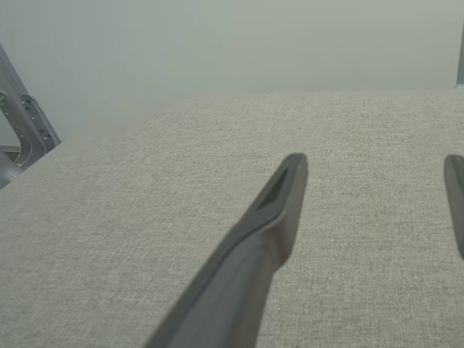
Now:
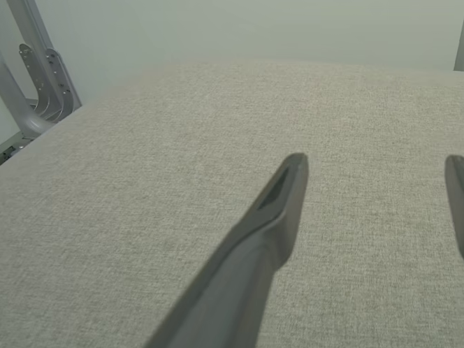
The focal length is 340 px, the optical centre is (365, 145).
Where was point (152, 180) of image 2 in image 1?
[52, 301]
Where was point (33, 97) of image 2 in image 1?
[14, 144]
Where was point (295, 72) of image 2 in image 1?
[263, 112]
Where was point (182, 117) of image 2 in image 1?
[113, 193]
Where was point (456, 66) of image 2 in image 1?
[459, 76]
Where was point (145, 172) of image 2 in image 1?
[47, 288]
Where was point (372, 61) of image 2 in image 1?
[364, 78]
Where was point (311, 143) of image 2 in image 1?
hidden
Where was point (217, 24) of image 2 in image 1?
[193, 53]
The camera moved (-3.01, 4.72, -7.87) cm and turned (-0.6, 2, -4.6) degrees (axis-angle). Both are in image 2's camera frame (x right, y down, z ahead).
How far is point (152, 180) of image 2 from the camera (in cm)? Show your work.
In image 1: (52, 301)
Lens distortion: too large to triangulate
Estimated depth ≈ 26.1 cm
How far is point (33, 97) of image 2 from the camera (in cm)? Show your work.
In image 1: (14, 144)
Lens distortion: too large to triangulate
Estimated depth ≈ 82.8 cm
